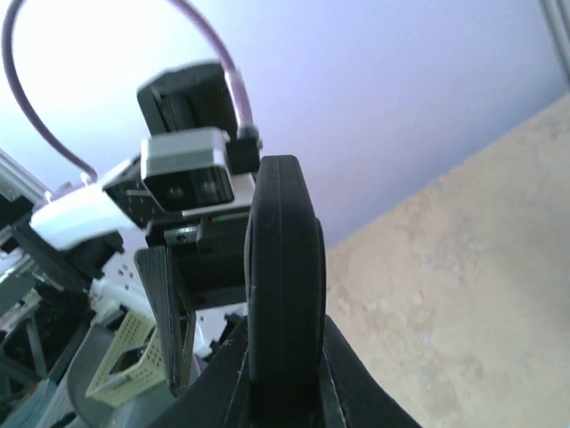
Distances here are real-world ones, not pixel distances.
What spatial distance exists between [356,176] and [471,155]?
25.1cm

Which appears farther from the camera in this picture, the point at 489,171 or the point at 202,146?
the point at 489,171

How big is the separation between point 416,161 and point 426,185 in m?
0.061

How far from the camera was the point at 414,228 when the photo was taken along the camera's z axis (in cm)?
65.6

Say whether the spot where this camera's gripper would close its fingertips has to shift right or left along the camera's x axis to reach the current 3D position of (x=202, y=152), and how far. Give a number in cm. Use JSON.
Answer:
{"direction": "left", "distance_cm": 4.1}

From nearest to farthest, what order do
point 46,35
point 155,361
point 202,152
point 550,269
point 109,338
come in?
1. point 202,152
2. point 550,269
3. point 46,35
4. point 155,361
5. point 109,338

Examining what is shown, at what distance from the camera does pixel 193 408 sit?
0.175 feet

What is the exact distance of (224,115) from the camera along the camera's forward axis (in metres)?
0.245

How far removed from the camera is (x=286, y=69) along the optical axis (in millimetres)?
661

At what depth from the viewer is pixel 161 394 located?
78.1 cm

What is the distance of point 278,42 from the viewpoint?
2.097 ft

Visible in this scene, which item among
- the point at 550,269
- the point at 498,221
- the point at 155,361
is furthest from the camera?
the point at 155,361

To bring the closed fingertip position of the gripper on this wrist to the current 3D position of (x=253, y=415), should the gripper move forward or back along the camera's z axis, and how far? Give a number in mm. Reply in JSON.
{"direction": "back", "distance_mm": 27}

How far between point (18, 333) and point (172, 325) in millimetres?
3739

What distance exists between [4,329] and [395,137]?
358.2cm

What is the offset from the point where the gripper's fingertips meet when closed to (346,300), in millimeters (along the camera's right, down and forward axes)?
(111, 127, 536)

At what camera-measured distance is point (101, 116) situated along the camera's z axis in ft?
2.257

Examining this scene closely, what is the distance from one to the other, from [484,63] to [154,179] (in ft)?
2.388

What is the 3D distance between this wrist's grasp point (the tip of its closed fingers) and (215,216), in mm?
141

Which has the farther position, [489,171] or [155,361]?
[155,361]

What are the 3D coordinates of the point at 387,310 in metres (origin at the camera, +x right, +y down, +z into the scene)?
(0.164, 0.157, 0.556)

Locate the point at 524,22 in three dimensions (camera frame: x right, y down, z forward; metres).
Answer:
(0.443, -0.351, 0.639)

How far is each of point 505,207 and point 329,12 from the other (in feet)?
1.469

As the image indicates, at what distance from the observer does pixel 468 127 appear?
0.726 m

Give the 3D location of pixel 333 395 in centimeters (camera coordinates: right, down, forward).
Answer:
(0.9, 3.3, 6.2)

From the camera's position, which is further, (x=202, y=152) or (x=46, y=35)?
(x=46, y=35)

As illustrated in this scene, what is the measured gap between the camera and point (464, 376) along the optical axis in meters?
0.409
